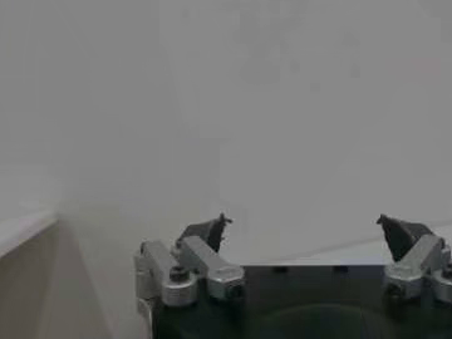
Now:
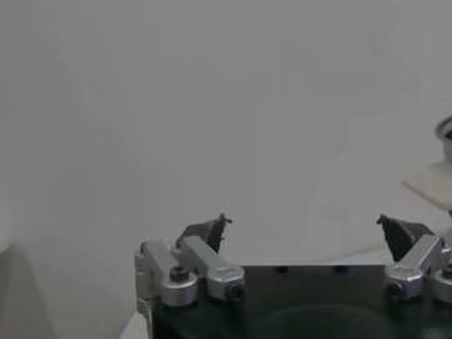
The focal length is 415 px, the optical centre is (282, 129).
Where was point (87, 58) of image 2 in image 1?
[131, 36]
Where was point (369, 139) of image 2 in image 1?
[412, 120]
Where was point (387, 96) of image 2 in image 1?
[432, 75]
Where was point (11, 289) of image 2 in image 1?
[58, 261]
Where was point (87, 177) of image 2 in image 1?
[130, 154]
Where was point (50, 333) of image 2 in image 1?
[95, 304]
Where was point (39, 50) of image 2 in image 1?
[85, 28]
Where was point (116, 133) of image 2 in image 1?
[159, 111]
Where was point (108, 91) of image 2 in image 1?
[152, 68]
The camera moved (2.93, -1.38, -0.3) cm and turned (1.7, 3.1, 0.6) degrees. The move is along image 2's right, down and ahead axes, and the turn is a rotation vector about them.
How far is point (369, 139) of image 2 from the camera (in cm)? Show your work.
Match in image 1: (412, 120)
Lens distortion: small
With the camera's turn undone = (412, 120) rotated by (-1.7, -3.1, -0.6) degrees = (388, 131)
Disparity in x = 388 - 369 = 19 px
Pixels from centre = 388 - 282 = 106 px
Depth = (focal length * move right - pixels from centre * move ahead) / disparity = (415 * 2.93 - 106 * (-0.3)) / 19 = (1215.95 - (-31.8)) / 19 = 1247.75 / 19 = 65.7 cm
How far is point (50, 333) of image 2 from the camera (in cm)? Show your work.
Match in image 1: (95, 304)
Lens distortion: small
With the camera's turn undone = (95, 304) rotated by (-1.7, -3.1, -0.6) degrees = (67, 326)
Disparity in x = 67 - 50 = 17 px
Pixels from centre = 67 - 282 = -215 px
Depth = (focal length * move right - pixels from centre * move ahead) / disparity = (415 * 2.93 - (-215) * (-0.3)) / 17 = (1215.95 - 64.5) / 17 = 1151.45 / 17 = 67.7 cm
